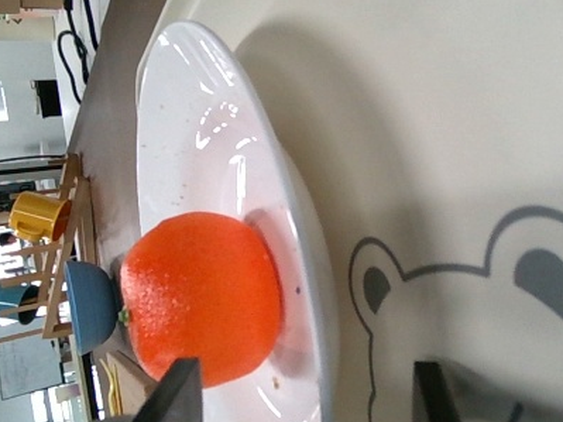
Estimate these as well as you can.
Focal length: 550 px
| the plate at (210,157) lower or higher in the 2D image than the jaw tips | higher |
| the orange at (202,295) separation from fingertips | 6.7 centimetres |
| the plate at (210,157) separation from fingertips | 14.9 centimetres |
